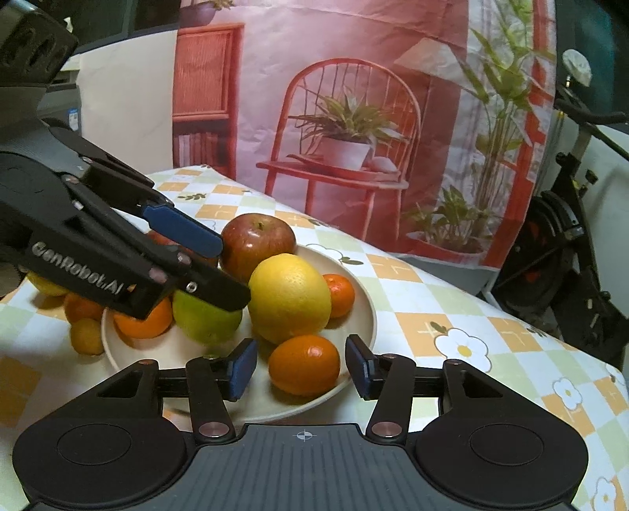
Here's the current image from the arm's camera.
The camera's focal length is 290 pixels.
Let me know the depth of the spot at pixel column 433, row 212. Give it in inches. 34.4
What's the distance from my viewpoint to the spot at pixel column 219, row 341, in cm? 17.1
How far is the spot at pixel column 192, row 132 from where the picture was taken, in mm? 748
